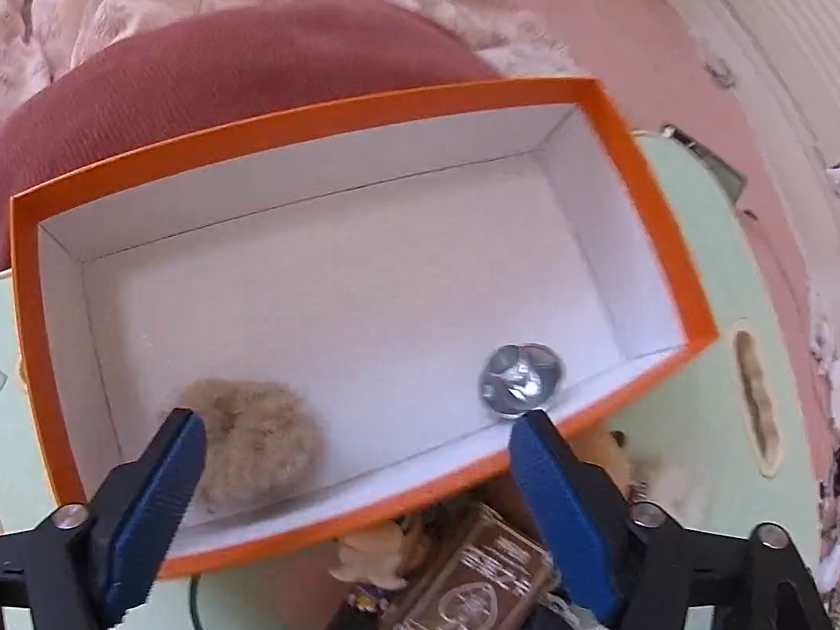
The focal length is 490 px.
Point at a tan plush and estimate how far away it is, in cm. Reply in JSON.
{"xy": [263, 435], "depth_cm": 16.1}
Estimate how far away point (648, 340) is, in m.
0.188
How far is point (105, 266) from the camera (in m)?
0.186
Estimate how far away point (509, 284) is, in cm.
20.8
